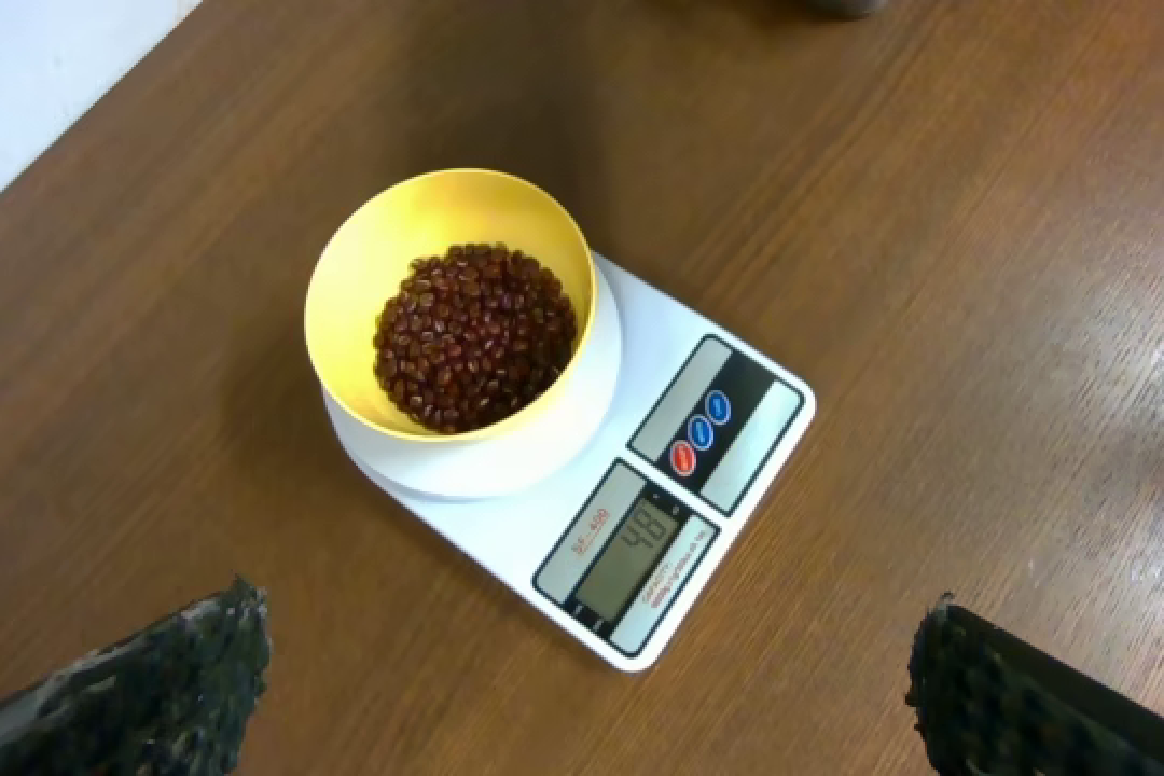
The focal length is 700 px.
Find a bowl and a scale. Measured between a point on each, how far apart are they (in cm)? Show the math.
Bowl: at (369, 255), depth ≈ 31.0 cm
Scale: at (645, 341), depth ≈ 33.3 cm
Difference across the image ≈ 12.9 cm
Depth difference = 33.3 - 31.0 = 2.3 cm
Distance = √(difference across the image² + depth difference²) = √(12.9² + 2.3²) = 13.1 cm
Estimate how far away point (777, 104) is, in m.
0.40
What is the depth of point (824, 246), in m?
0.36
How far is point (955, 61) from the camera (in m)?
0.39
